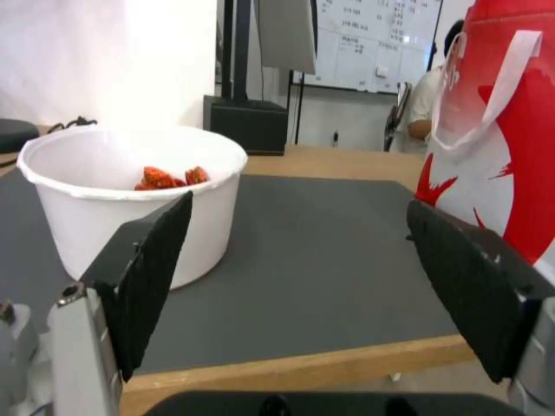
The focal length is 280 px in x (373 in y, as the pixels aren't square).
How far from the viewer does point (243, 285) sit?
12.11 inches

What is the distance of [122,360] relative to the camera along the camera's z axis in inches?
3.15

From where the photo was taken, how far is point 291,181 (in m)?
0.60

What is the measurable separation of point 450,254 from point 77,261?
1.021 feet

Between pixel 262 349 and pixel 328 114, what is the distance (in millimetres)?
3266

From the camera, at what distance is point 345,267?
1.187ft

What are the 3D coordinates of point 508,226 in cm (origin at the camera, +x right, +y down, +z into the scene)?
(33.6, 2.1, 40.4)

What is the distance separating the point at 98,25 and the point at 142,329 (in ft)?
2.70

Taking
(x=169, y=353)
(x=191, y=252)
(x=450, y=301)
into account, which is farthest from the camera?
(x=191, y=252)

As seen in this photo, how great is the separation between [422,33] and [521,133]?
3.35 m

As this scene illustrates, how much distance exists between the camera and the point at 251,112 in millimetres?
696

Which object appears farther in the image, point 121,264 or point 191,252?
point 191,252

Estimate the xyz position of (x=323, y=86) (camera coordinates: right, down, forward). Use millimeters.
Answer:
(483, -989, 3009)

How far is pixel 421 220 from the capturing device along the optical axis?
0.11 m

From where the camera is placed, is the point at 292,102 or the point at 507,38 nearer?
the point at 507,38

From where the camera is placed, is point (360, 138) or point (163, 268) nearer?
point (163, 268)

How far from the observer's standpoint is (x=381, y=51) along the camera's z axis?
3074 millimetres

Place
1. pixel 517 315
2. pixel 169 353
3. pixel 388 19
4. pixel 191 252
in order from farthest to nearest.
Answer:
pixel 388 19 → pixel 191 252 → pixel 169 353 → pixel 517 315

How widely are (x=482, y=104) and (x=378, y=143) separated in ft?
10.99

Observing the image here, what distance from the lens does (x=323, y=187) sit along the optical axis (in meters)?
0.59

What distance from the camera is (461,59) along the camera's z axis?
0.43 meters

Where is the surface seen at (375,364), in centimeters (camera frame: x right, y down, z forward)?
(9.4, 11.4, 27.0)

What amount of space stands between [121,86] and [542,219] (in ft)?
2.94
